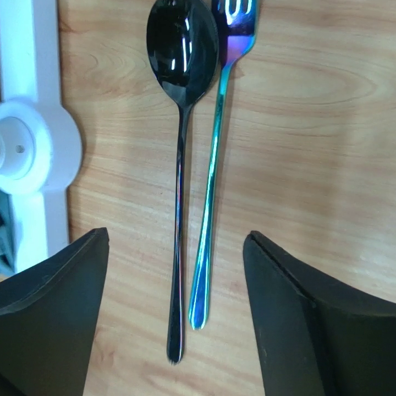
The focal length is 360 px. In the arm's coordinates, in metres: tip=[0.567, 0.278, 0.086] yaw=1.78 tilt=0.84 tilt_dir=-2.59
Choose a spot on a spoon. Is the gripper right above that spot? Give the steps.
Spoon: at (182, 45)
Spot straight below the gripper: (207, 218)
Gap right in the image: about -0.005 m
Gap up in the image: about 0.087 m
Image right, in the arm's axes = (cos(yaw), sin(yaw)) = (cos(1.78), sin(1.78)) = (-0.208, 0.978)
Image up, in the arm's axes = (-sin(yaw), cos(yaw)) = (-0.978, -0.208)
Move = gap right * image right + gap up * image up = -0.005 * (-0.208, 0.978) + 0.087 * (-0.978, -0.208) = (-0.084, -0.023) m
Goal = tip + move = (0.567, 0.278) + (-0.084, -0.023) = (0.483, 0.255) m
Distance to move = sqrt((-0.084)^2 + (-0.023)^2) = 0.087 m
Lined up (within 0.02 m)? 0.087 >= 0.02, so no
